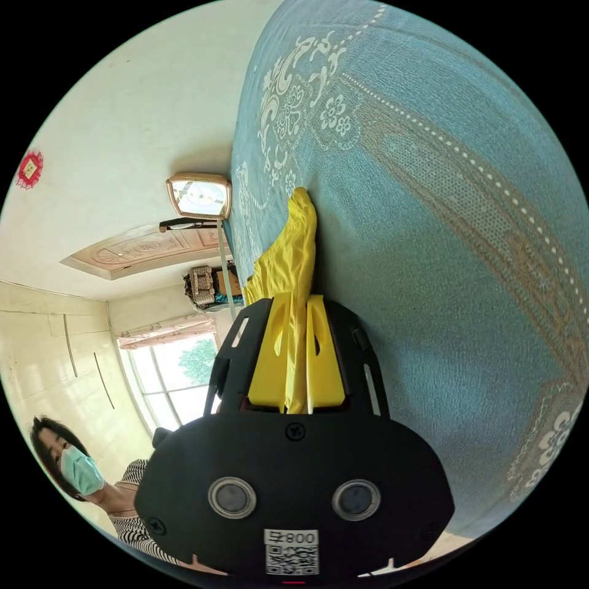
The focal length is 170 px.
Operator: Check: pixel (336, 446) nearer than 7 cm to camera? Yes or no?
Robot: Yes.
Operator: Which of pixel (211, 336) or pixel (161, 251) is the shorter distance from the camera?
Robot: pixel (161, 251)
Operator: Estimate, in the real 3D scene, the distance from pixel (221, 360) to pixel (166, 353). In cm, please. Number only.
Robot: 365.7
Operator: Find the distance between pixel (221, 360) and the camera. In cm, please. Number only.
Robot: 7.4
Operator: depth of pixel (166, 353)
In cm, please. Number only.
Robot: 261.9
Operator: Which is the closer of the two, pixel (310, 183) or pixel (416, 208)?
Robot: pixel (416, 208)
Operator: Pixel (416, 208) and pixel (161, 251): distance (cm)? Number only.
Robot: 214.5
